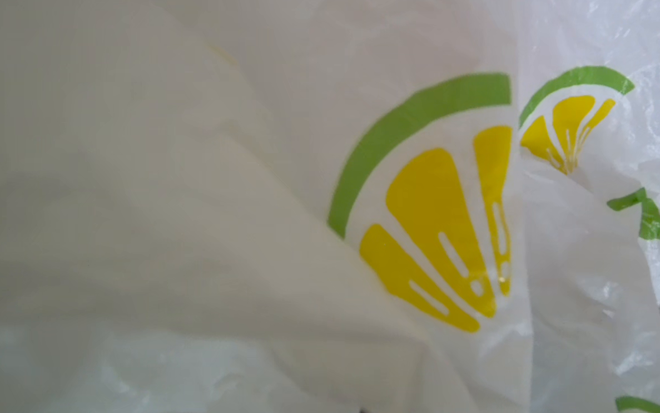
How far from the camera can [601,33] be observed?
14.7cm

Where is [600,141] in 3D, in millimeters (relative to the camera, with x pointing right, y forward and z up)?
(142, 171, 32)

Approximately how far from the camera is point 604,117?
0.17 m

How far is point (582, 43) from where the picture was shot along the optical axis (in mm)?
148

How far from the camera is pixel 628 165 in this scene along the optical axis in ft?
0.58

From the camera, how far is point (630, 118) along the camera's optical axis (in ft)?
0.55

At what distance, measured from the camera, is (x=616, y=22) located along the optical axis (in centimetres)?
14.5

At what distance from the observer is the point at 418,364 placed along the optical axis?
0.312 ft

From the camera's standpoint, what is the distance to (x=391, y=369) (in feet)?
0.33

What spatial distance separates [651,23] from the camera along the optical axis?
0.473ft

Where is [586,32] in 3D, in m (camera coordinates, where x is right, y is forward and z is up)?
(0.116, 0.146, 0.074)
